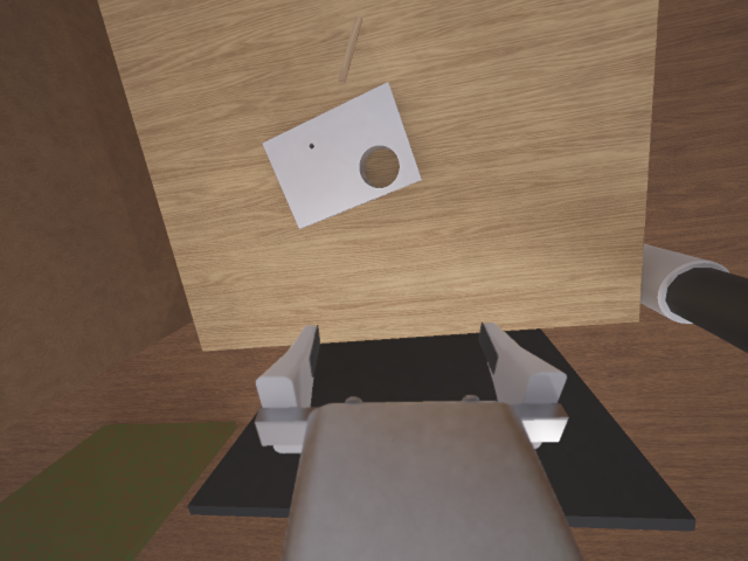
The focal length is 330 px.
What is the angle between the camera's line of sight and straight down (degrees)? 18
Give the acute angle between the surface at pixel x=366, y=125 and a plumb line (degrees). 90
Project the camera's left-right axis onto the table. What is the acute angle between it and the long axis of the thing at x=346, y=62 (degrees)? 71
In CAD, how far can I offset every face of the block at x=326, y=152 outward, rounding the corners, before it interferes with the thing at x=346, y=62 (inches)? 1.4
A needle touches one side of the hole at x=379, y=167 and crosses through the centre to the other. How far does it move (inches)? 2.1
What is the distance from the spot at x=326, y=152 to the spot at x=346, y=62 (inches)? 4.9
